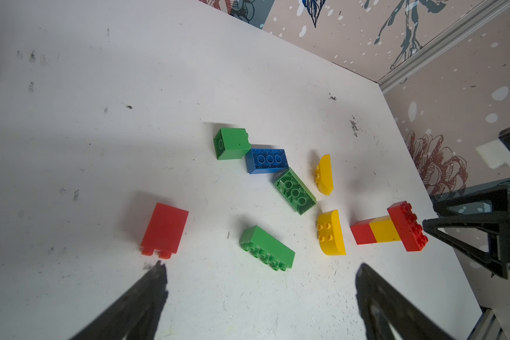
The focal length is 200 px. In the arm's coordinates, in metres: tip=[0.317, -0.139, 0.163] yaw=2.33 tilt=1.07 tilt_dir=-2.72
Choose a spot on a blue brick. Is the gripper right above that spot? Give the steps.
Blue brick: at (264, 160)
Going straight down, the gripper lands at: (187, 275)
Gap right in the image ~ 0.082 m
Gap up in the image ~ 0.141 m
Image right, in the arm's axes = (cos(yaw), sin(yaw)) = (cos(2.33), sin(2.33)) = (-0.688, 0.725)
Image up, in the arm's axes = (-sin(yaw), cos(yaw)) = (-0.725, -0.688)
Move = gap right * image right + gap up * image up = 0.082 * (-0.688, 0.725) + 0.141 * (-0.725, -0.688) = (-0.159, -0.038) m
Goal = tip + move = (0.317, -0.139) + (-0.159, -0.038) = (0.158, -0.177) m
Length of the move = sqrt((-0.159)**2 + (-0.038)**2) = 0.163 m
Lined up (within 0.02 m)? 0.163 >= 0.02, so no
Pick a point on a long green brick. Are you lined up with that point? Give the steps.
Long green brick: at (265, 247)
Going straight down, the gripper lands at: (187, 275)
Gap right in the image ~ 0.078 m
Gap up in the image ~ 0.027 m
Image right, in the arm's axes = (cos(yaw), sin(yaw)) = (cos(2.33), sin(2.33)) = (-0.688, 0.725)
Image up, in the arm's axes = (-sin(yaw), cos(yaw)) = (-0.725, -0.688)
Move = gap right * image right + gap up * image up = 0.078 * (-0.688, 0.725) + 0.027 * (-0.725, -0.688) = (-0.073, 0.038) m
Goal = tip + move = (0.317, -0.139) + (-0.073, 0.038) = (0.244, -0.101) m
Length of the move = sqrt((-0.073)**2 + 0.038**2) = 0.082 m
Lined up (within 0.02 m)? 0.082 >= 0.02, so no
